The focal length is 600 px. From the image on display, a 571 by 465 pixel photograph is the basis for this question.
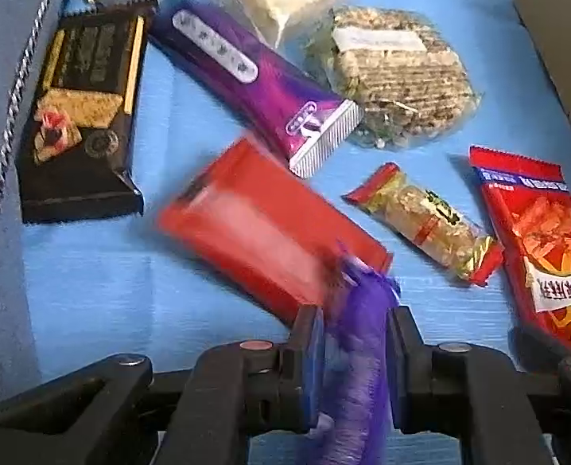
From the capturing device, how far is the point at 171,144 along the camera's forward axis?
0.248m

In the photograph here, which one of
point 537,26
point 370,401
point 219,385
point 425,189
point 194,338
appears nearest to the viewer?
point 219,385

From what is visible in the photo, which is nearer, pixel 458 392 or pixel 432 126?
pixel 458 392

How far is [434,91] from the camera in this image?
27.7cm

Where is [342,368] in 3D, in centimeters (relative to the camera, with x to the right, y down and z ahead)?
(1.7, 4.2, 18.1)

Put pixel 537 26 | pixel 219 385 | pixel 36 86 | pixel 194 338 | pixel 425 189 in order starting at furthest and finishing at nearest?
pixel 537 26 → pixel 425 189 → pixel 36 86 → pixel 194 338 → pixel 219 385

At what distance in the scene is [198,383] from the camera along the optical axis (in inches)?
3.54

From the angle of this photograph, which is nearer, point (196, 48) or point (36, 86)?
point (36, 86)

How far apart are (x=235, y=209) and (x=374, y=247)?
0.056m

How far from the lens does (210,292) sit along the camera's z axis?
0.698ft

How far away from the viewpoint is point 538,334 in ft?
0.743

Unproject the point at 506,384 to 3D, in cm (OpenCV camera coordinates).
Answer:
(3.4, 2.4, 8.6)

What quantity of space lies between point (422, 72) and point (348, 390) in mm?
173

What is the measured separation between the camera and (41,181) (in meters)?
0.211

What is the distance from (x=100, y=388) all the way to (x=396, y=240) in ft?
0.590

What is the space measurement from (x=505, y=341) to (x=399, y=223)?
2.69 inches

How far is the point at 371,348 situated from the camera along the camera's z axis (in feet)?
0.610

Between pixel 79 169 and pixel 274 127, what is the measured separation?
0.086 meters

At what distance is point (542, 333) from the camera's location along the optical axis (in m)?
0.226

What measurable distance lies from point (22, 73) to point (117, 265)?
79 mm

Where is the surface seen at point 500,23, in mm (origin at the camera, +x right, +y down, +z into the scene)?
(152, -148, 383)

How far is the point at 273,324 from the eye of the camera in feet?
0.695

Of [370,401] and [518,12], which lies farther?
[518,12]
